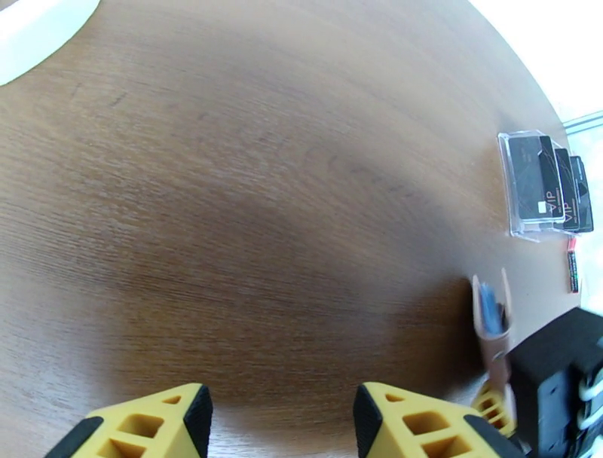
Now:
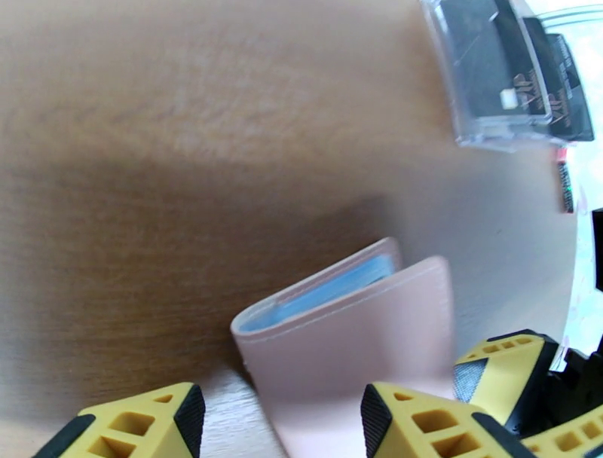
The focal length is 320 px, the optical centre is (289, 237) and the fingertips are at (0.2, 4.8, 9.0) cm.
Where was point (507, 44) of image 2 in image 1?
[544, 171]
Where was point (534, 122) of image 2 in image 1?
[555, 221]
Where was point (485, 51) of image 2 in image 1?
[532, 176]
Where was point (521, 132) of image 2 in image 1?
[546, 228]
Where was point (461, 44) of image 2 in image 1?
[518, 170]
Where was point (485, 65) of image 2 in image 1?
[530, 185]
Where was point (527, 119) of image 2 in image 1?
[550, 219]
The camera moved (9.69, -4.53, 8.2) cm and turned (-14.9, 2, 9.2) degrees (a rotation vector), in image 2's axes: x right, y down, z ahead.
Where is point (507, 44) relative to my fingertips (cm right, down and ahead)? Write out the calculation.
In image 1: (544, 171)
Lens distortion: too large to triangulate
Estimated depth ≈ 12.4 cm
Right of the camera ≈ 13.1 cm
Down from the camera ≈ -11.6 cm
From the fingertips = (right, down, depth) - fingertips = (13.1, -11.6, 12.4) - (0.2, 4.8, 9.0) = (12.9, -16.4, 3.4) cm
Between the fingers? no
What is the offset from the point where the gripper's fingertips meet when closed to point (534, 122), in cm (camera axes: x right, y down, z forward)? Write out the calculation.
In image 1: (555, 221)
Lens distortion: too large to triangulate
Estimated depth ≈ 12.9 cm
Right of the camera ≈ 14.2 cm
Down from the camera ≈ -6.6 cm
From the fingertips = (right, down, depth) - fingertips = (14.2, -6.6, 12.9) - (0.2, 4.8, 9.0) = (14.0, -11.4, 3.9) cm
Between the fingers? no
